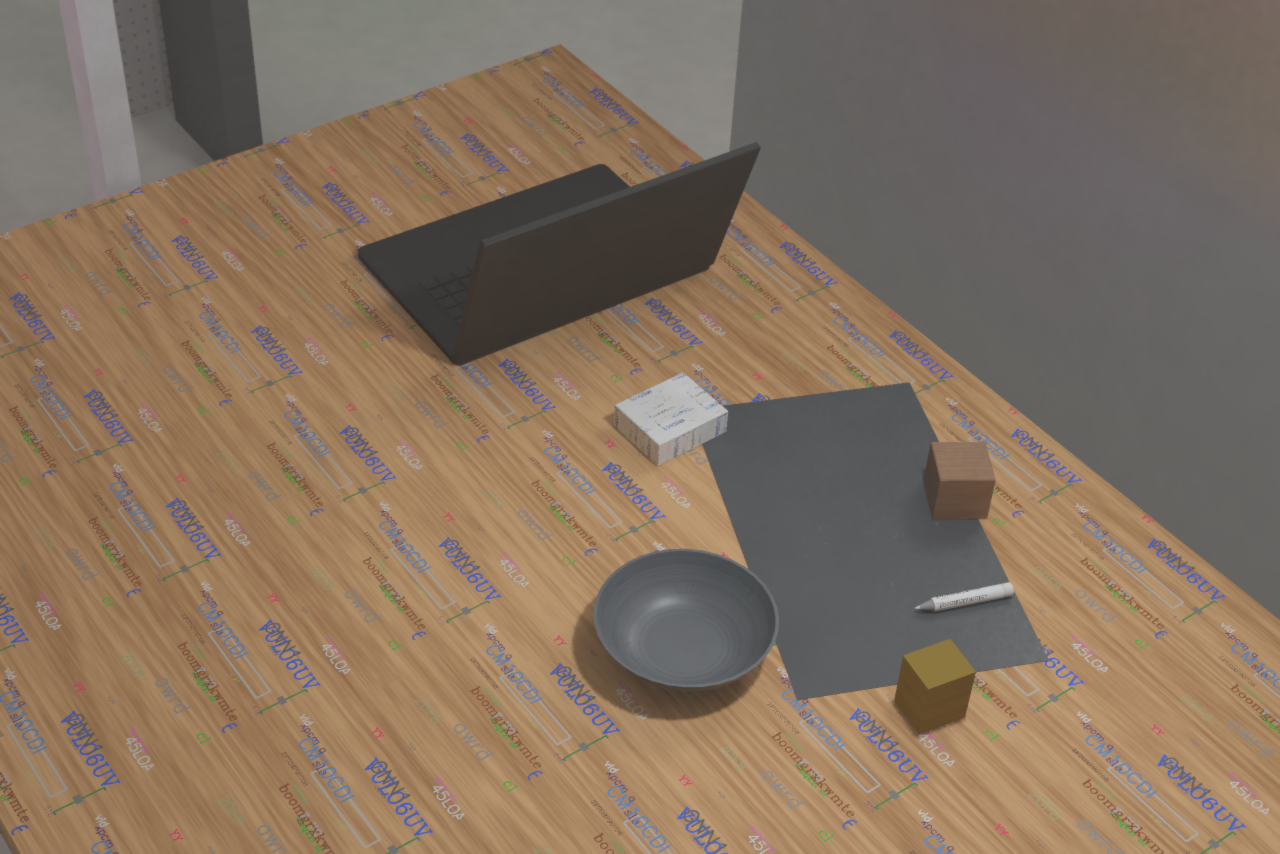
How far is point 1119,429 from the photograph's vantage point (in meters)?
2.344

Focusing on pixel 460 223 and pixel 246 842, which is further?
pixel 460 223

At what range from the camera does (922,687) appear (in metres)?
1.645

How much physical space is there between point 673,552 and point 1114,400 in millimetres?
792

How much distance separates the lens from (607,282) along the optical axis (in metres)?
2.035

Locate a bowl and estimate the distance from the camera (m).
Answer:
(686,619), 1.757 m

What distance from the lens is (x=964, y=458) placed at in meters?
1.856

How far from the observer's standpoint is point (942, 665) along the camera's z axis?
165.6 centimetres

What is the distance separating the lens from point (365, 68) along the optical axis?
4139 millimetres

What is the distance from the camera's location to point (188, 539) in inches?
71.27

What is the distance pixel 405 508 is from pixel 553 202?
499 mm

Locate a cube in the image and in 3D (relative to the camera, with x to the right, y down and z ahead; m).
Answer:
(959, 480), at (0.300, 0.050, 1.835)

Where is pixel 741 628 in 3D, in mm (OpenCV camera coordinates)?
(91, 180, 1743)

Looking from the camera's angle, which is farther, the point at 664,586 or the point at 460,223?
the point at 460,223

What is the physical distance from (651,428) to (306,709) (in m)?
0.449

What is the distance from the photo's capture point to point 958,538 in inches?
72.91

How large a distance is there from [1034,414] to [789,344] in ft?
1.768

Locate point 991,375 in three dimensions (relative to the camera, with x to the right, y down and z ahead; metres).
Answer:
(0.451, -0.066, 2.509)

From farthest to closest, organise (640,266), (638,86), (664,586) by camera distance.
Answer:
(638,86) → (640,266) → (664,586)
